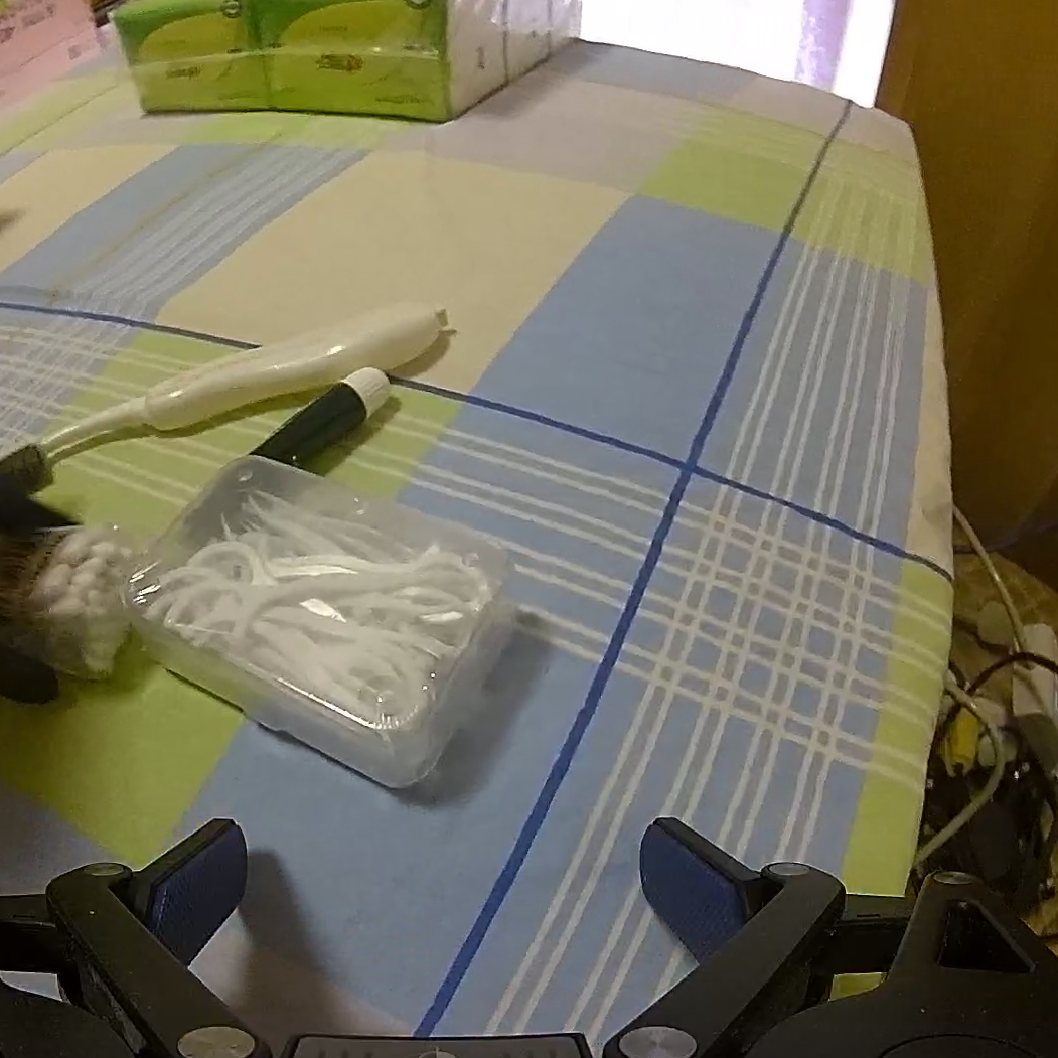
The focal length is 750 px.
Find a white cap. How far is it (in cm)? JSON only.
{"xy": [367, 381], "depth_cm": 23.4}
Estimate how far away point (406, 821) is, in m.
0.171
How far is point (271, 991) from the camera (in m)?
0.153
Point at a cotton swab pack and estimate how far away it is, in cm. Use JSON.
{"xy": [350, 621], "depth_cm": 17.6}
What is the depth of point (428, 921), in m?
0.159
